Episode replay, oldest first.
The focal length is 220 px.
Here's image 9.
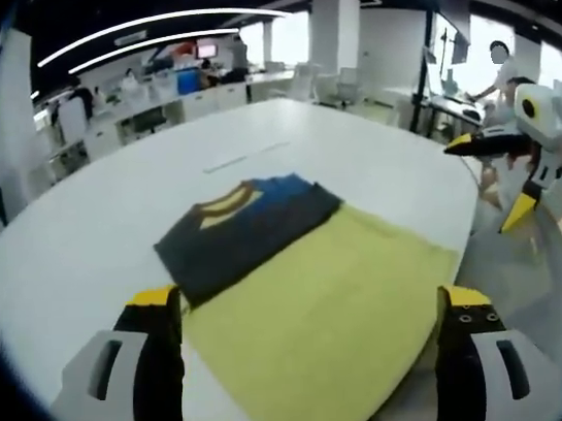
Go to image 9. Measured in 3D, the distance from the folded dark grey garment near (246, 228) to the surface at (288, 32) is 654 centimetres.
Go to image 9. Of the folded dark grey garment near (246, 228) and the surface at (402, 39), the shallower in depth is the folded dark grey garment near (246, 228).
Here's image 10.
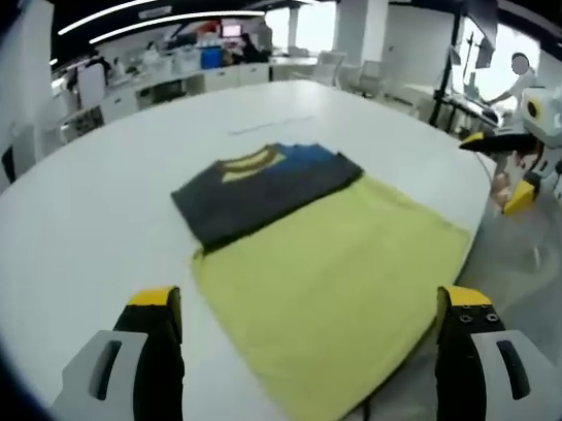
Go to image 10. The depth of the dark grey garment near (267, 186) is 37 centimetres.
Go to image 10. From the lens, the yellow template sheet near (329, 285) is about 23 centimetres away.
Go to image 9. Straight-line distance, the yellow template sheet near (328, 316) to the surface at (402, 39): 523 centimetres.
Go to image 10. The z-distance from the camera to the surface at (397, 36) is 318 centimetres.
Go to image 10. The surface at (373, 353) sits 17 centimetres from the camera.
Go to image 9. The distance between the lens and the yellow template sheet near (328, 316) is 24 centimetres.
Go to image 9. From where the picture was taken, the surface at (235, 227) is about 37 centimetres away.
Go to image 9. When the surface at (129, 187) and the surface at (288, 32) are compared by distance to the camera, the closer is the surface at (129, 187).
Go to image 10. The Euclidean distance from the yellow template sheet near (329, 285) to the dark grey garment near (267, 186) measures 20 centimetres.
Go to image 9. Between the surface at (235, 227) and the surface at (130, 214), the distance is 28 centimetres.
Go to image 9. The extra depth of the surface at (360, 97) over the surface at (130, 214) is 284 centimetres.
